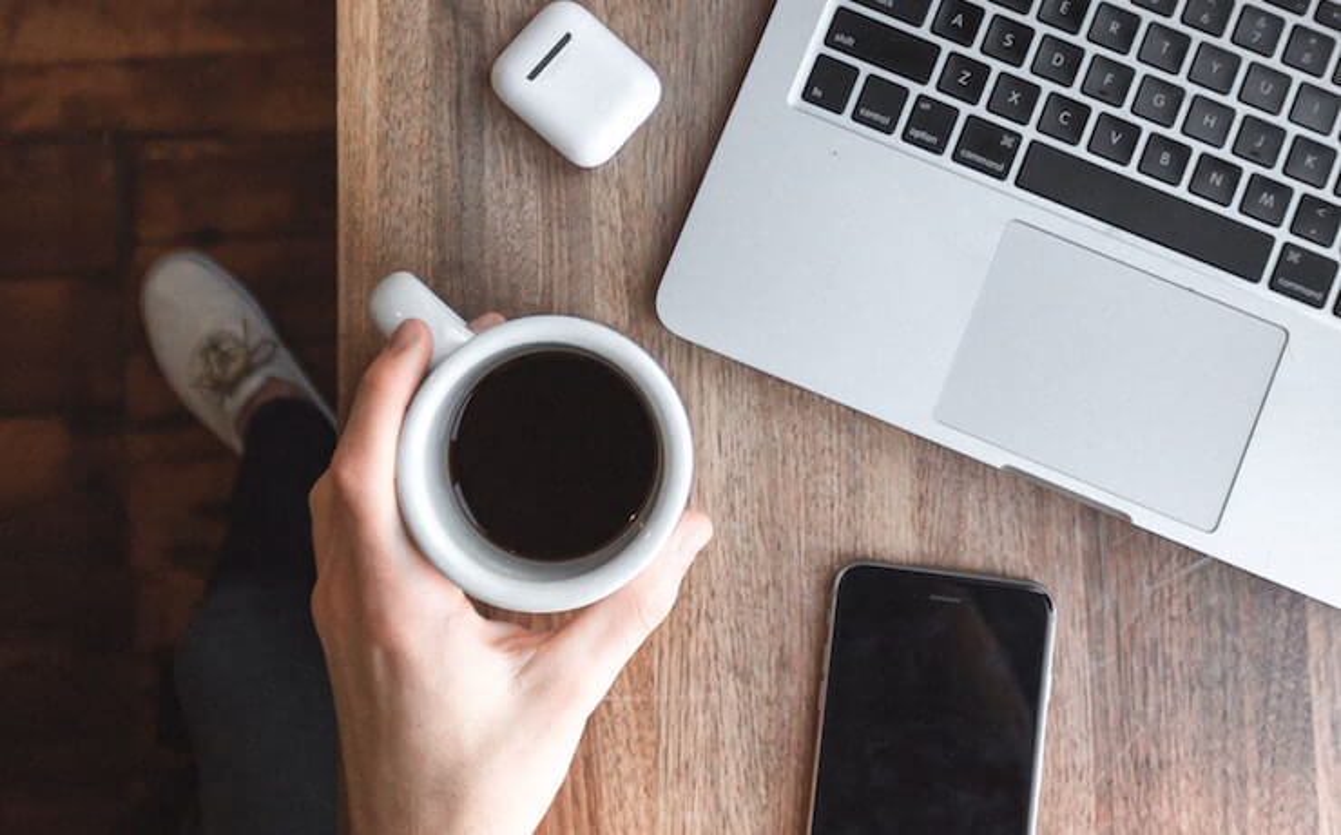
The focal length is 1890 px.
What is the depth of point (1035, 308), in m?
0.67
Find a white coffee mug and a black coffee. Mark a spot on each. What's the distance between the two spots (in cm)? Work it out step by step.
White coffee mug: pixel (435, 435), depth ≈ 60.0 cm
Black coffee: pixel (553, 455), depth ≈ 62.5 cm
Difference in the image plane ≈ 3.6 cm
Depth difference = 62.5 - 60.0 = 2.5 cm
Straight-line distance = √(difference in the image plane² + depth difference²) = √(3.6² + 2.5²) = 4.4 cm
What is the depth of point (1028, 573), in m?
0.68
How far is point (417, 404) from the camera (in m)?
0.58
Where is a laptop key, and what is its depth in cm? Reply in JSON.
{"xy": [1144, 211], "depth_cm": 65.8}
